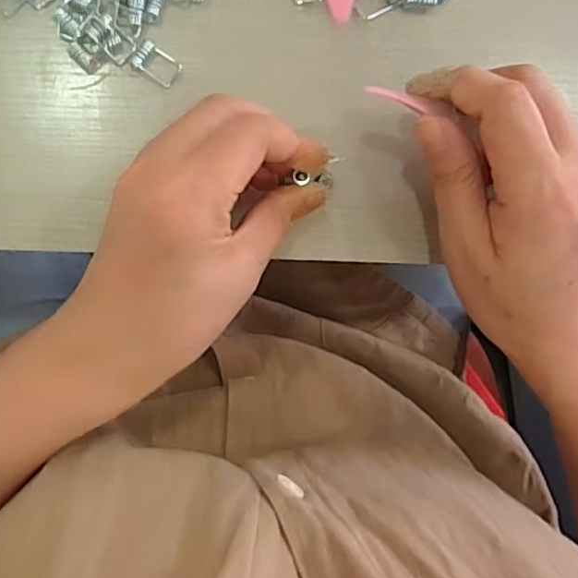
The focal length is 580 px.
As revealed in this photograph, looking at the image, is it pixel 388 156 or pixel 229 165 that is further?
pixel 388 156

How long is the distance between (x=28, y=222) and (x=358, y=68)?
174 millimetres

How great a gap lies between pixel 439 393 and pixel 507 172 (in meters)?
0.207

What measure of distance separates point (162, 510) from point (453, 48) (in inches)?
9.44

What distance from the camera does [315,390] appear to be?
1.127 feet

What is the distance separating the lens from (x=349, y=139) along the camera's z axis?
277mm

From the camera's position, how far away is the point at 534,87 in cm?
23.2

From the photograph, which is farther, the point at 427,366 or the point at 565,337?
the point at 427,366

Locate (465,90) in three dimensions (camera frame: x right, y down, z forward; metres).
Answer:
(0.064, -0.077, 0.227)

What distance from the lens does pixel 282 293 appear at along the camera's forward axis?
429 millimetres

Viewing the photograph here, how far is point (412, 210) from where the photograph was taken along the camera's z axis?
0.283 meters

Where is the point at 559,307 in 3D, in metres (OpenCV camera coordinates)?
(0.099, 0.004, 0.247)

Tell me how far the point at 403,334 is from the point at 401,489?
0.602ft

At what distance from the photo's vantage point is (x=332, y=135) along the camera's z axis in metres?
0.276

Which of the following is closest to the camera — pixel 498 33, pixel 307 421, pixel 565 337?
pixel 565 337

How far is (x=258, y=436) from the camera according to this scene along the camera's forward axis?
319 millimetres

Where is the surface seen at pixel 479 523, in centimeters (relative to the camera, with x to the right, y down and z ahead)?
(6.5, 8.2, 24.1)

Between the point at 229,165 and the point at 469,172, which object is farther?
the point at 469,172

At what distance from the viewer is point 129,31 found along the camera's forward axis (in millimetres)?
256

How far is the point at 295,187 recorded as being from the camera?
0.811 feet

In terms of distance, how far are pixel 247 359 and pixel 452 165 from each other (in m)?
0.172

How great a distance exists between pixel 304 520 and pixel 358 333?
0.197 metres

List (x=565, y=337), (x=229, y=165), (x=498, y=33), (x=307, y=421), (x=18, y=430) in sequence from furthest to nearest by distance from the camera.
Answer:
(x=307, y=421) → (x=498, y=33) → (x=565, y=337) → (x=18, y=430) → (x=229, y=165)
